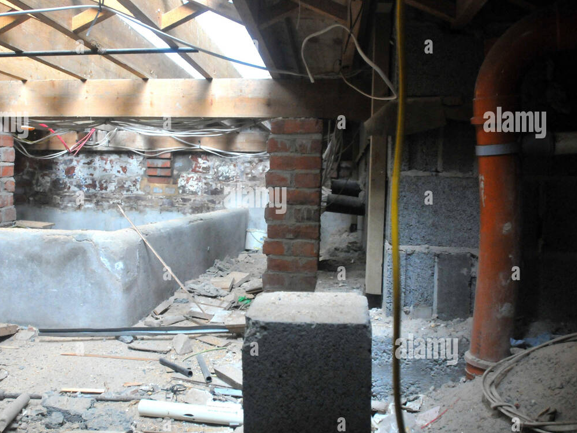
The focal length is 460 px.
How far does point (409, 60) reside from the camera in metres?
1.96

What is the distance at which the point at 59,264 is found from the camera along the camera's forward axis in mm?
2732

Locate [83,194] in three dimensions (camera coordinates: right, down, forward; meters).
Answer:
(-2.82, -0.30, 6.20)

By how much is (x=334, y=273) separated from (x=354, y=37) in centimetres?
151

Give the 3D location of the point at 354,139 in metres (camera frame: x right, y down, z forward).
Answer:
(0.70, -0.81, 5.00)

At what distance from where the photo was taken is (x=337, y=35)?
239 centimetres

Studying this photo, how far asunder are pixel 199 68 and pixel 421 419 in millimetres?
2147

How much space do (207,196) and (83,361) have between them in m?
3.86

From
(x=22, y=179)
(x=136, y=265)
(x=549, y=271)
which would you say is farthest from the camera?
(x=22, y=179)

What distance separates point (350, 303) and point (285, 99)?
1.75 meters

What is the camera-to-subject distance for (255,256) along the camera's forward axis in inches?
218

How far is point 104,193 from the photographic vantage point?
6165 millimetres

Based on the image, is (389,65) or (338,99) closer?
(389,65)

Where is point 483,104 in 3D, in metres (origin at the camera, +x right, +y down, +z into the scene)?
(0.64, -0.37, 1.59)

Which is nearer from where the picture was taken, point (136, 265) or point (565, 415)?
point (565, 415)

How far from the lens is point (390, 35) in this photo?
2.16 metres

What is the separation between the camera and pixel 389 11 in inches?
84.0

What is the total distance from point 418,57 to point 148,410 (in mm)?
1831

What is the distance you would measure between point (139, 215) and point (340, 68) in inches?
165

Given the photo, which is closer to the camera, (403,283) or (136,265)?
(403,283)

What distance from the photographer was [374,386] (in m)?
1.98

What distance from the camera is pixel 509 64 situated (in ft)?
5.04

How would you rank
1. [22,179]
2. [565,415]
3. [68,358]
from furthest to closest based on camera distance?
1. [22,179]
2. [68,358]
3. [565,415]
